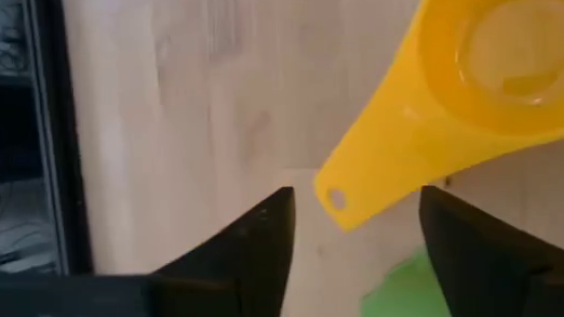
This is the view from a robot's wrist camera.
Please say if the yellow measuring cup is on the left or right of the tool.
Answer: Right.
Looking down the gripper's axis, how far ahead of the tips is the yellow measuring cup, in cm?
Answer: 2.4 centimetres.
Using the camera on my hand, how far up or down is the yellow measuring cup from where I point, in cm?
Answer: 4.6 centimetres up.
